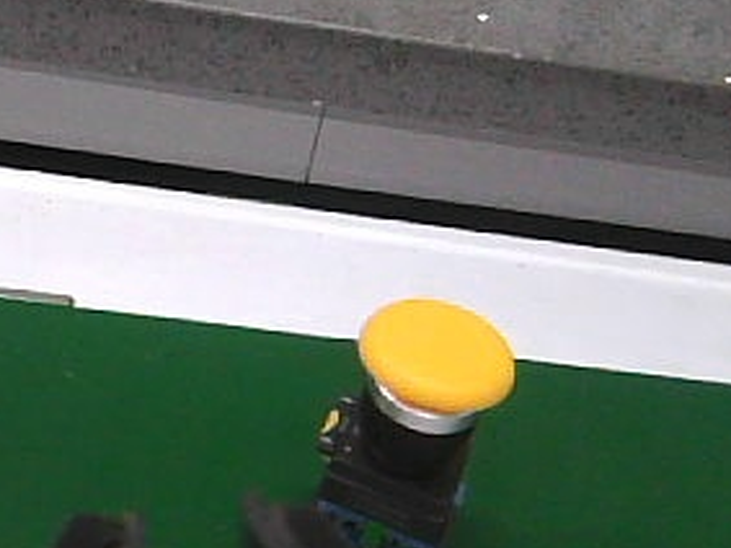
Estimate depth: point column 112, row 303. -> 20.5 in
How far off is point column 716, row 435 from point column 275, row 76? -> 9.7 in
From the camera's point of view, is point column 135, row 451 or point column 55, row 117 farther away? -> point column 55, row 117
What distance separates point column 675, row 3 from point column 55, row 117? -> 12.0 in
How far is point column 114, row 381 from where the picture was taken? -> 15.2 in
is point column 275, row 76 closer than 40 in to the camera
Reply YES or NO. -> YES
